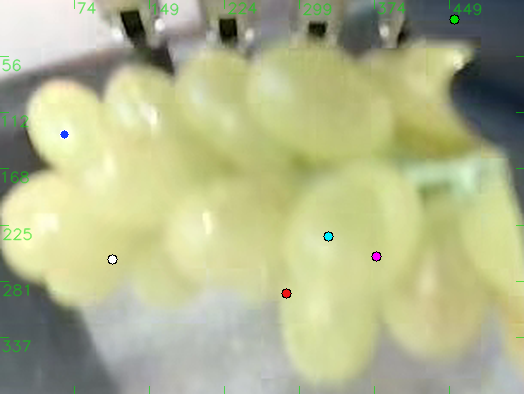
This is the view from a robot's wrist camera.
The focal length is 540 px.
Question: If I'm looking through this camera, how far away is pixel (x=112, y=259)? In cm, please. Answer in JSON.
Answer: {"value_cm": 13.9}

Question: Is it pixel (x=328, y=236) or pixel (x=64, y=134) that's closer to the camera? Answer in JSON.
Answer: {"value": "pixel (x=328, y=236)"}

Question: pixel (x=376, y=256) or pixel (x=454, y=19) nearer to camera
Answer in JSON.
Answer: {"value": "pixel (x=454, y=19)"}

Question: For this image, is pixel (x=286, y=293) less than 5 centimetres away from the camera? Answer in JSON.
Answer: {"value": false}

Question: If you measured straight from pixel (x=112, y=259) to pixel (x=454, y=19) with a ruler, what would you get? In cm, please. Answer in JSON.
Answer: {"value_cm": 10.6}

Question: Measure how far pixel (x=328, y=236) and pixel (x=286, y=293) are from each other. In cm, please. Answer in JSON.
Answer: {"value_cm": 2.0}

